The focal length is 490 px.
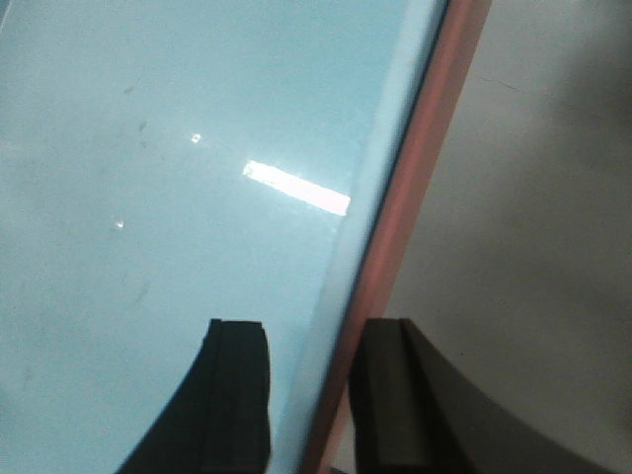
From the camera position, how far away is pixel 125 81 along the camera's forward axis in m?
0.206

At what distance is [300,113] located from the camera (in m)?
0.185

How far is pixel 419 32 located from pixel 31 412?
0.748ft

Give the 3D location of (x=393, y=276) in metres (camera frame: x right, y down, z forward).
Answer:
(0.024, 0.017, 0.154)

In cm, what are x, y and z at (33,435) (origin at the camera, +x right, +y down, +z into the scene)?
(-12.8, 9.7, 22.2)

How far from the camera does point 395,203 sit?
0.436 feet

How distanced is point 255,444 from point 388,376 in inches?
1.29

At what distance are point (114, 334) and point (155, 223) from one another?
2.05 inches

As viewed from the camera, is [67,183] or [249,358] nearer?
[249,358]

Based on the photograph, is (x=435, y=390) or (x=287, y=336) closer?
(x=435, y=390)

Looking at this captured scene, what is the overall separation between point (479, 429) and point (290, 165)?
0.418ft

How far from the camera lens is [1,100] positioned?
22.5 cm

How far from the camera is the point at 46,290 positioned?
0.224 meters

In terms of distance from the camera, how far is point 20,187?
234 mm

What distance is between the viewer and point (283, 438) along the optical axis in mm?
132

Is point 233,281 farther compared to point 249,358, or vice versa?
point 233,281

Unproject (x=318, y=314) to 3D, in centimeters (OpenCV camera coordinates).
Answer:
(0.1, 2.4, 12.3)

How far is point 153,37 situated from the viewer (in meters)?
0.210

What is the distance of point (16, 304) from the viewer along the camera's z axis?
23.1 centimetres

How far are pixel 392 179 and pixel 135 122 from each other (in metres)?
0.119

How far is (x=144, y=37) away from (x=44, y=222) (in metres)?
0.097
